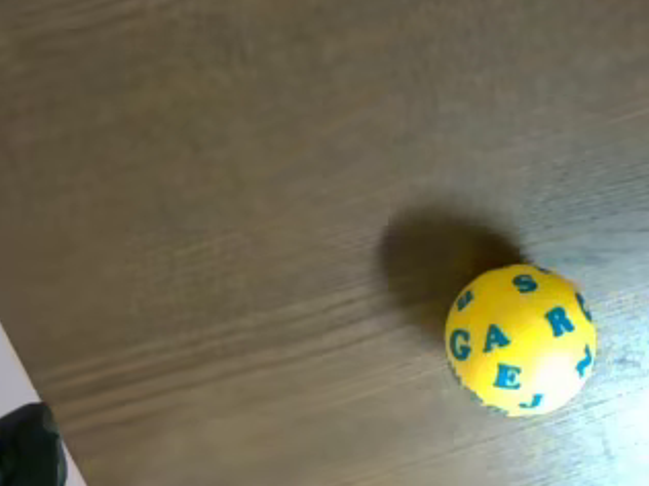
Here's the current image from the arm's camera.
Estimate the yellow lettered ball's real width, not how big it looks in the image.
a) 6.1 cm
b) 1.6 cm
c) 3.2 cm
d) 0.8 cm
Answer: a
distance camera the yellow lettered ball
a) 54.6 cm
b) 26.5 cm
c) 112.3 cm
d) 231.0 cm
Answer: b
